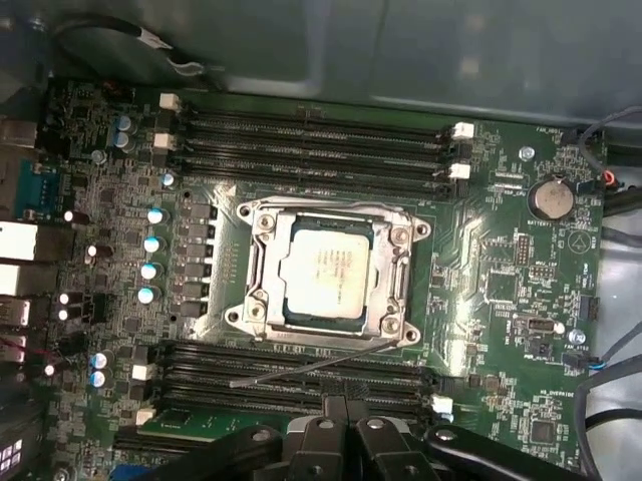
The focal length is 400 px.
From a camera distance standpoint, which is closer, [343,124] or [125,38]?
[125,38]

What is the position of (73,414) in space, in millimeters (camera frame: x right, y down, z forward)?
(-133, 91, 211)

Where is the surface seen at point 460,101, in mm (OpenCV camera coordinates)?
(72, -74, 202)

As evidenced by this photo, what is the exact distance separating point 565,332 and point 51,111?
30.2 centimetres

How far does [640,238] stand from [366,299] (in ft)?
0.55

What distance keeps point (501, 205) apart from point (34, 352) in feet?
0.84

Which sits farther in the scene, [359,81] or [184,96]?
[184,96]

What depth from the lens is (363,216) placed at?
21.0cm

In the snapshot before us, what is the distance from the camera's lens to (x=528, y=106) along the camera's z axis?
0.20m

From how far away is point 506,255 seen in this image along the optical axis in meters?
0.21

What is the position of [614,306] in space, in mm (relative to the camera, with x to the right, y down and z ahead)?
(169, 35, 225)

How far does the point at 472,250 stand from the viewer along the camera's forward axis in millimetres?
213

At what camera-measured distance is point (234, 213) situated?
0.700 feet

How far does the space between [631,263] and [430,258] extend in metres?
0.12

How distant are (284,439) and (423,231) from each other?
0.14 m

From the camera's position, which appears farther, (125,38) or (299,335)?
(299,335)

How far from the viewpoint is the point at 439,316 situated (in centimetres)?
21.2

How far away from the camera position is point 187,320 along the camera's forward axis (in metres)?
0.21

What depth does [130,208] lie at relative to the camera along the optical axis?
0.21 metres

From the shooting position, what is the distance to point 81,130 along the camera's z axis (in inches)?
8.48

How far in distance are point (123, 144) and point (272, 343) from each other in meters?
0.13
